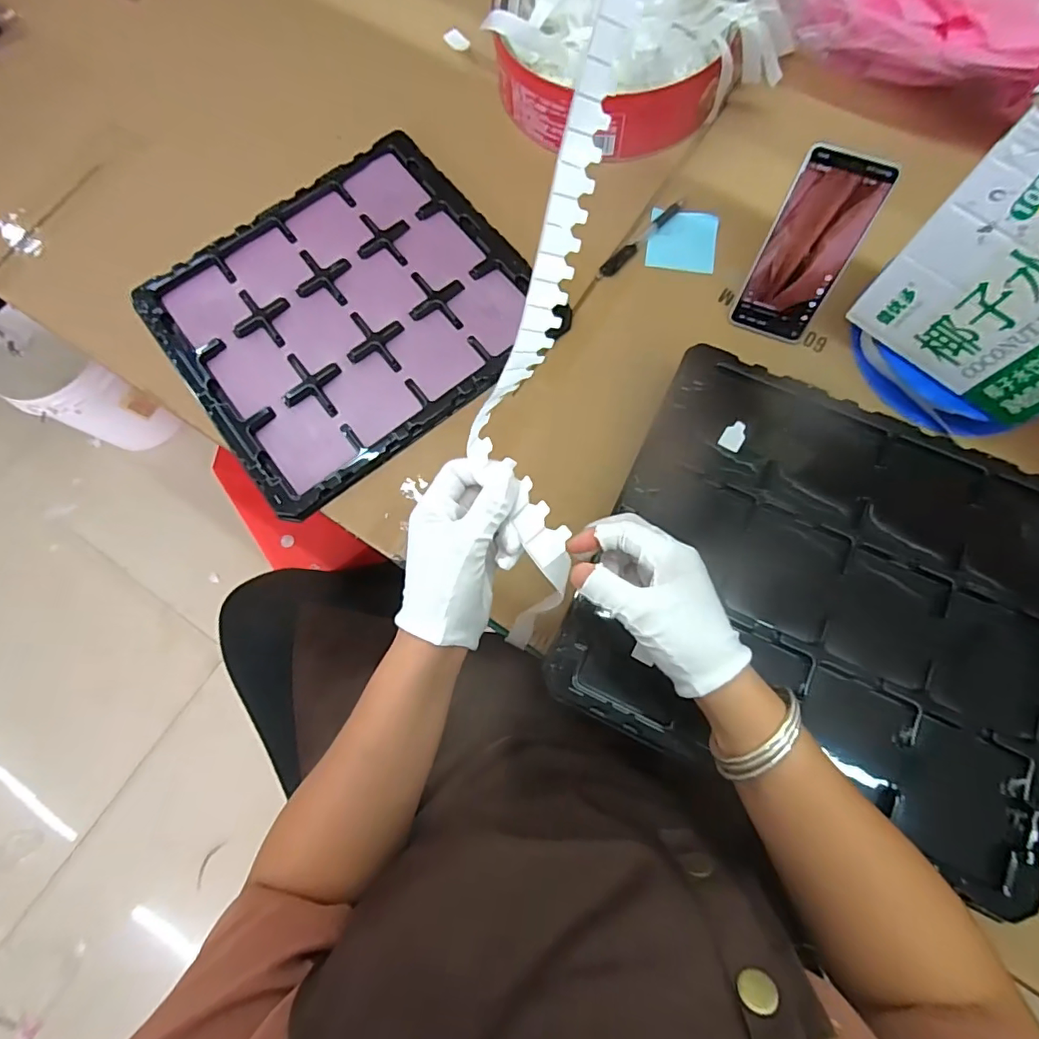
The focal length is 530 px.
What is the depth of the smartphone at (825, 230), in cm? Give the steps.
Opposite edges: (859, 155), (767, 336)
Physical size across the view ≈ 19.5 cm
Apparent size = √((859 - 767)² + (336 - 155)²) = 203 px
Depth = focal length × physical size / apparent size = 530 × 19.5 / 203 = 50.9 cm
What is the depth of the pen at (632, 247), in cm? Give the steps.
Opposite edges: (599, 278), (678, 203)
Physical size across the view ≈ 12.5 cm
Apparent size = √((678 - 599)² + (278 - 203)²) = 109 px
Depth = focal length × physical size / apparent size = 530 × 12.5 / 109 = 60.8 cm
